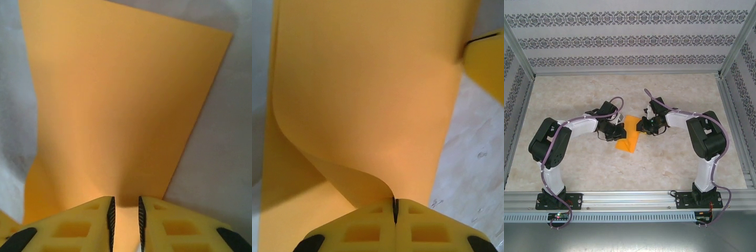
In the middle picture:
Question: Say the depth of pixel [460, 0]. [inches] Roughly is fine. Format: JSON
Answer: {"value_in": 4}

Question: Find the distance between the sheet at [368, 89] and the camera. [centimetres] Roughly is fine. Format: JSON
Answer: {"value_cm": 10}

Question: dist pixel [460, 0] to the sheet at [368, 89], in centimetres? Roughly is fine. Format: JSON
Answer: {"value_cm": 7}

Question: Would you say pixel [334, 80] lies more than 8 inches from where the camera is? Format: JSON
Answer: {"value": false}

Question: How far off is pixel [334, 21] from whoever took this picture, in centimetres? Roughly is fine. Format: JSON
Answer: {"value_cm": 8}

